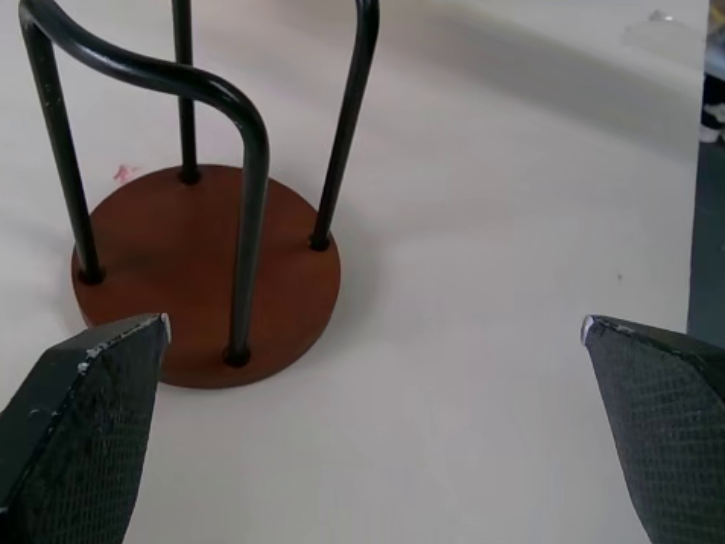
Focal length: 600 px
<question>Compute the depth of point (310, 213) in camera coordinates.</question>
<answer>It's about 0.250 meters away.</answer>
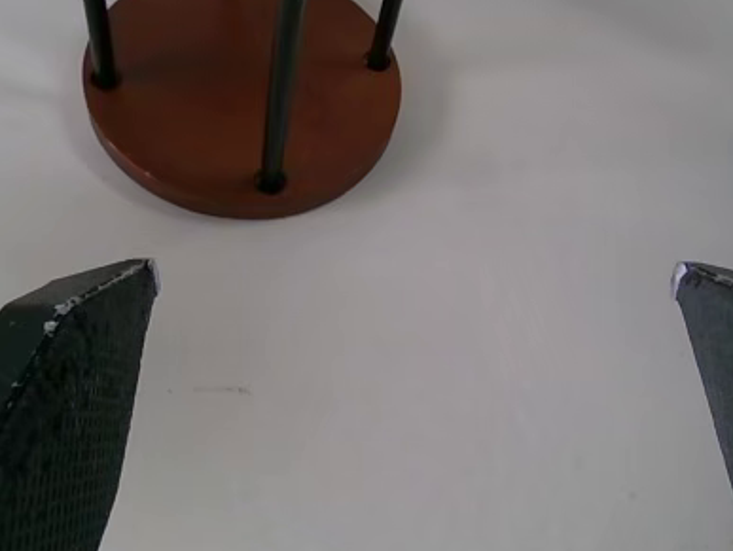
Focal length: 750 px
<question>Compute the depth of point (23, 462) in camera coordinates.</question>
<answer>It's about 0.065 meters away.</answer>
